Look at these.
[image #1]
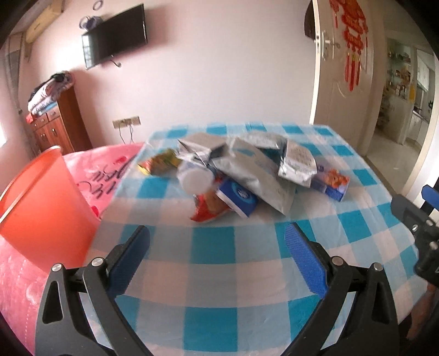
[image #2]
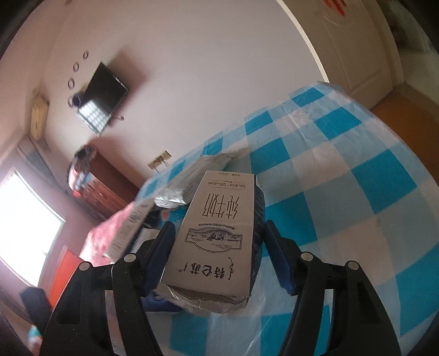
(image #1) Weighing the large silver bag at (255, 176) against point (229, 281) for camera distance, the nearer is point (229, 281).
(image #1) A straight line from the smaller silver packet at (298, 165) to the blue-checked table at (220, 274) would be 18.0 centimeters long.
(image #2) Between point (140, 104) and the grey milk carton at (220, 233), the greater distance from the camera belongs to point (140, 104).
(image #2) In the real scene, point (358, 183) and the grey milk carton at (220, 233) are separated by 13.3 centimeters, point to point.
